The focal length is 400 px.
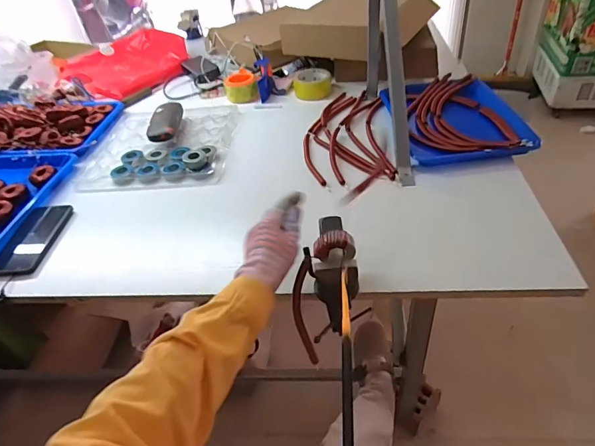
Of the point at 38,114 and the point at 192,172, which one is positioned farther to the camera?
the point at 38,114

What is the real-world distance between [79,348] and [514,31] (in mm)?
2663

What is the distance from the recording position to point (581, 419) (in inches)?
48.89

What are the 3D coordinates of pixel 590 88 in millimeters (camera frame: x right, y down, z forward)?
(1455, -669, 1929)

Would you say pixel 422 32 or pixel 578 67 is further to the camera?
pixel 578 67

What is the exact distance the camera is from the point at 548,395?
1292 millimetres

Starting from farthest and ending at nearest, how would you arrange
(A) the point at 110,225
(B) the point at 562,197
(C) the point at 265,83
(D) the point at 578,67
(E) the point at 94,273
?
(B) the point at 562,197
(D) the point at 578,67
(C) the point at 265,83
(A) the point at 110,225
(E) the point at 94,273

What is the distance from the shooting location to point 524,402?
133.4 centimetres

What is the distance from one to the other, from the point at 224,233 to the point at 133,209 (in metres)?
0.182

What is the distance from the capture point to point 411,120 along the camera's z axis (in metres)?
0.861

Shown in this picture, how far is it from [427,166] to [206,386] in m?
0.565

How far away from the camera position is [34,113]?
3.217ft

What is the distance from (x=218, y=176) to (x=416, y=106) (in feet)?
1.522

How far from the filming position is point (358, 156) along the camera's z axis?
807 mm

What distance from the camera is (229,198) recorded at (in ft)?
2.667

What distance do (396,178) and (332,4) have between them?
25.07 inches

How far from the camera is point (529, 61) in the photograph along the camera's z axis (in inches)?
93.30

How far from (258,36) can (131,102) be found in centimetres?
39.3

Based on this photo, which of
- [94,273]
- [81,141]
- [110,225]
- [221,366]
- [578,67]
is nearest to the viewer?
[221,366]

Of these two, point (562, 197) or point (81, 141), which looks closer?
point (81, 141)

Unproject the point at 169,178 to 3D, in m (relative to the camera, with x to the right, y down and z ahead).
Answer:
(-0.259, -0.089, 0.822)

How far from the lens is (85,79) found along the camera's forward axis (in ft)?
3.696

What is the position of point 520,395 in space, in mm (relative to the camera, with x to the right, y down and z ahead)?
(767, 591, 1341)
